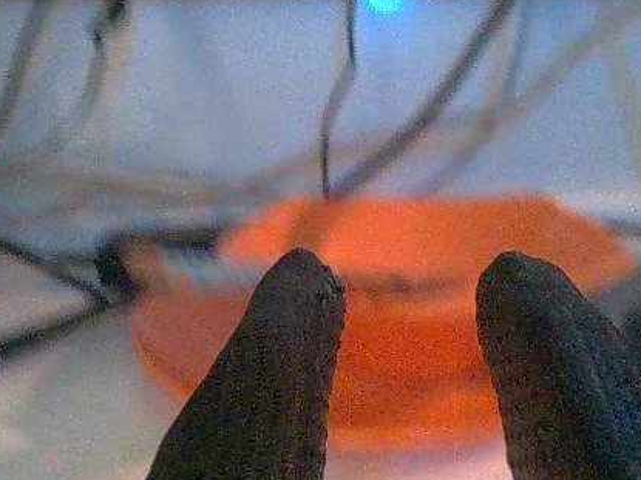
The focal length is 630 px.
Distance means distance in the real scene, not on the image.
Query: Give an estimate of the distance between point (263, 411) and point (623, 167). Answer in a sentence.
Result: A string stretched from point (263, 411) to point (623, 167) would measure 46.6 cm.
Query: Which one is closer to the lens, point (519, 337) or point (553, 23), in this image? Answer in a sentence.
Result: Of point (519, 337) and point (553, 23), the camera is closer to point (519, 337).
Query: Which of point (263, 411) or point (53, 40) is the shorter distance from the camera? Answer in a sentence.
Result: Of point (263, 411) and point (53, 40), the camera is closer to point (263, 411).
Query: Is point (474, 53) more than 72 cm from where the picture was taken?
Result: no
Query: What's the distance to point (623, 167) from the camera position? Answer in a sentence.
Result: The estimated depth of point (623, 167) from the camera is 46.2 cm.
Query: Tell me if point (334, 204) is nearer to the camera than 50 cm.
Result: yes
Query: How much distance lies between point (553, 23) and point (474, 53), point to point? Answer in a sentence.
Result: The straight-line distance between point (553, 23) and point (474, 53) is 6.0 cm.
